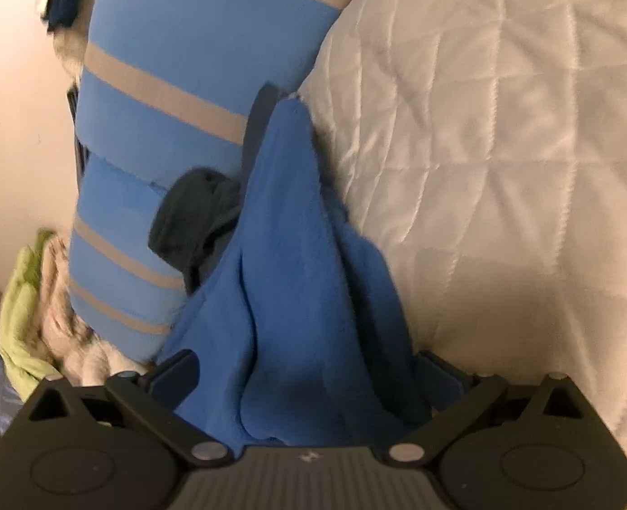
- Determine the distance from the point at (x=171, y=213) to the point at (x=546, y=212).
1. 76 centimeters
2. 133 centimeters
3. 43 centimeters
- 3.
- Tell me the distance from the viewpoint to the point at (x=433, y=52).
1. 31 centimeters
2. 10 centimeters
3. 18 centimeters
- 3.
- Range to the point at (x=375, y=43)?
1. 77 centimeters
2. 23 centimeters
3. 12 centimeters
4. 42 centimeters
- 2.
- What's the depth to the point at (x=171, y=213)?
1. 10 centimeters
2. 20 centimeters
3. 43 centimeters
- 3.
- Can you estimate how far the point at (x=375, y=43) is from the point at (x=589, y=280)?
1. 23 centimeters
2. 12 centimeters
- 1.
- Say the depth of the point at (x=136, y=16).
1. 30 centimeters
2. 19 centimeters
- 1.
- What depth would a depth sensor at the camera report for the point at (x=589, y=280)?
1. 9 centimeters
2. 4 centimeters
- 1.
